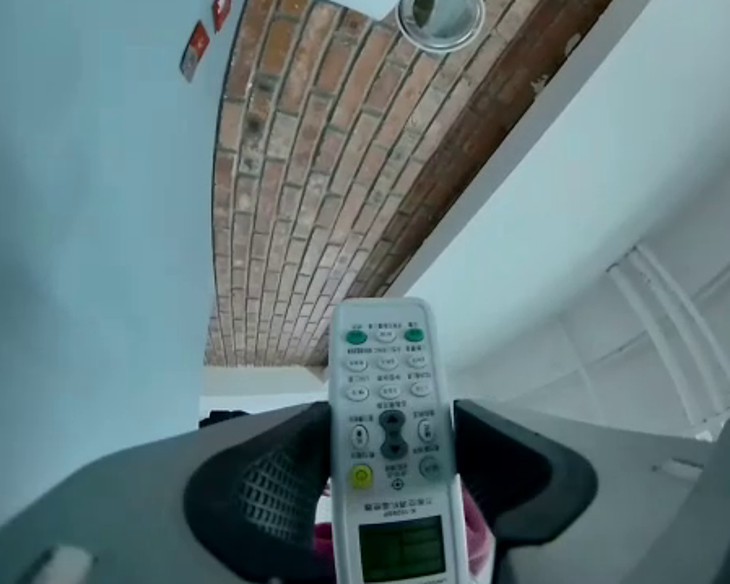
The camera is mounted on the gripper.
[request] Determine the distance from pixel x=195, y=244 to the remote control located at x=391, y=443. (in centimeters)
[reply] My estimate is 61.6 cm.
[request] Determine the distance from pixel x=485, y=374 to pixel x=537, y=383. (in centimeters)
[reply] My estimate is 60.2 cm.
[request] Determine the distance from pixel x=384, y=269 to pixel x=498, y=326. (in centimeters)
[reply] My estimate is 104.1 cm.
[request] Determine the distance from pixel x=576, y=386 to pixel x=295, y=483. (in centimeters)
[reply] My estimate is 244.8 cm.
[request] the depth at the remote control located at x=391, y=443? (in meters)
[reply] Roughly 0.082 m.
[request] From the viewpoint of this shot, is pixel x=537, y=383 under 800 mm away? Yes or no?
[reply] no
